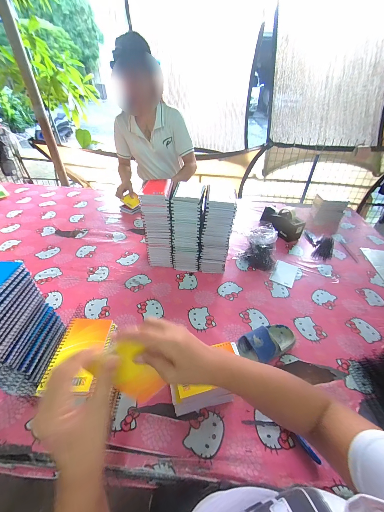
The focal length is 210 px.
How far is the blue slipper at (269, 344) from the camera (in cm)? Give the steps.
Edges: (240, 355), (291, 330)
Actual span parallel to the image plane ≈ 14.9 cm
Span in pixels = √((291 − 240)² + (355 − 330)²) = 57 px
Distance from the camera = focal length × actual span / span in pixels = 210 × 14.9 / 57 = 54.9 cm
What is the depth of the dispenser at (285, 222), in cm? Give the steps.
Edges: (264, 208), (301, 235)
Actual span parallel to the image plane ≈ 21.3 cm
Span in pixels = √((301 − 264)² + (235 − 208)²) = 46 px
Distance from the camera = focal length × actual span / span in pixels = 210 × 21.3 / 46 = 97.2 cm
